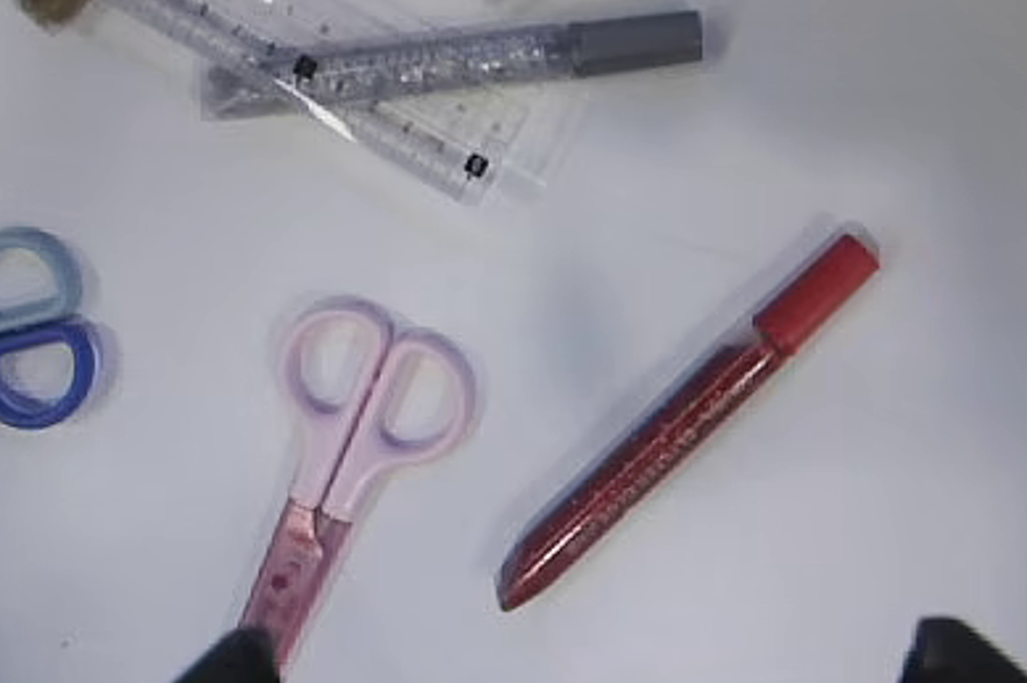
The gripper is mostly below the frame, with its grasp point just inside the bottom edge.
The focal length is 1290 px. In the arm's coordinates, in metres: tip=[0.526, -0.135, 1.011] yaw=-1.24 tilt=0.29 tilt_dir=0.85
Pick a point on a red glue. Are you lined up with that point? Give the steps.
Red glue: at (679, 423)
Going straight down, the gripper lands at: (689, 342)
Gap right in the picture ≈ -0.001 m
Gap up in the picture ≈ -0.020 m
Picture right, in the arm's axes = (cos(yaw), sin(yaw)) = (cos(-1.24), sin(-1.24)) = (0.325, -0.946)
Picture up, in the arm's axes = (-sin(yaw), cos(yaw)) = (0.946, 0.325)
Move = gap right × picture right + gap up × picture up = -0.001 × (0.325, -0.946) + (-0.020) × (0.946, 0.325) = (-0.019, -0.006) m
Target = tip + move = (0.526, -0.135) + (-0.019, -0.006) = (0.507, -0.141) m
Length of the move = √((-0.019)² + (-0.006)²) = 0.01992 m
Lined up (within 0.02 m)? 0.01992 < 0.02, so yes
